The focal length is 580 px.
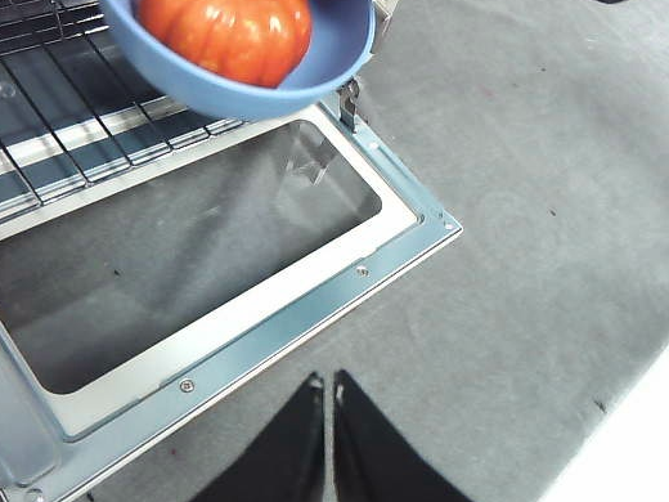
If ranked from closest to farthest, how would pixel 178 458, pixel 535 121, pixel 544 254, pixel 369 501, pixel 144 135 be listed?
1. pixel 369 501
2. pixel 178 458
3. pixel 144 135
4. pixel 544 254
5. pixel 535 121

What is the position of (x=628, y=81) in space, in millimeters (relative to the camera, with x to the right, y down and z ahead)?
(314, -181, 629)

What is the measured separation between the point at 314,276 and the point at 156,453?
12.5 centimetres

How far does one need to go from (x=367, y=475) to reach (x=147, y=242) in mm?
303

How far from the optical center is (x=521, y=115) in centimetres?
54.1

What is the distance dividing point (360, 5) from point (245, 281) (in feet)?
0.564

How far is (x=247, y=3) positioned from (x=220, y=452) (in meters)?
0.222

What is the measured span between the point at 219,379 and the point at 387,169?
18.9 centimetres

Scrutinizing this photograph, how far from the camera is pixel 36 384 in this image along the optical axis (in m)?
0.261

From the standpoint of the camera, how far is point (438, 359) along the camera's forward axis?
377 millimetres

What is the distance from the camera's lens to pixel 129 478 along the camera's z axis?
28.8cm

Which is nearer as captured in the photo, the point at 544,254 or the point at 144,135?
the point at 144,135

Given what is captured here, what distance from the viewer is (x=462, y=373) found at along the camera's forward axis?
0.377 metres

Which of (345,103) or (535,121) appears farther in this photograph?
(535,121)

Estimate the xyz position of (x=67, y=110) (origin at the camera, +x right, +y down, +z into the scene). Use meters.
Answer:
(-0.166, -0.088, 0.363)

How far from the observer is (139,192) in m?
0.373

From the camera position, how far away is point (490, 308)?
1.352 ft

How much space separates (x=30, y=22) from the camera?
38.2 cm

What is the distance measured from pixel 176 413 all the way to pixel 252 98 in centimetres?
14.7

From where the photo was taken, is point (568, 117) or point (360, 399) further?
point (568, 117)

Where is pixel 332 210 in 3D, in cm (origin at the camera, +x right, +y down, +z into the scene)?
(-0.1, -2.9, 41.4)

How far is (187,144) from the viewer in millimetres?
358

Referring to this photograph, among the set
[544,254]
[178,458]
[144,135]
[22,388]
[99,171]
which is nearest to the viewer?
[22,388]
